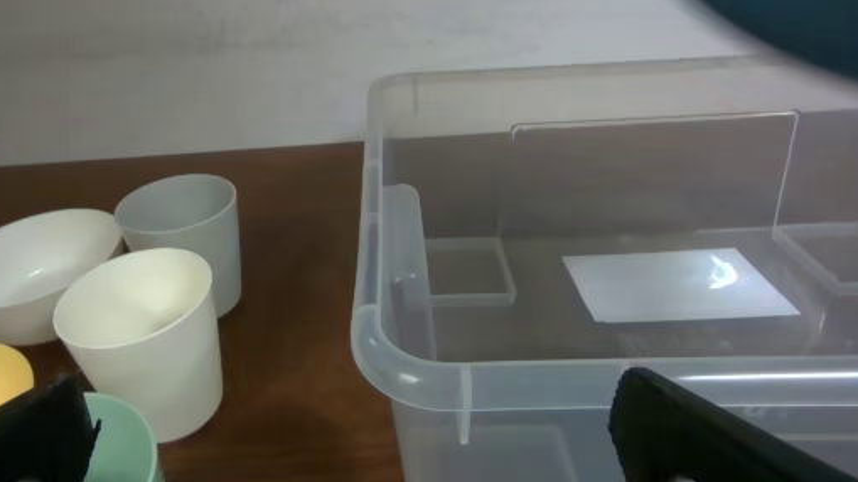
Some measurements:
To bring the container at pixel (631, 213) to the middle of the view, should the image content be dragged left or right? left
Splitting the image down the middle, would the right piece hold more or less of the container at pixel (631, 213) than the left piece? more
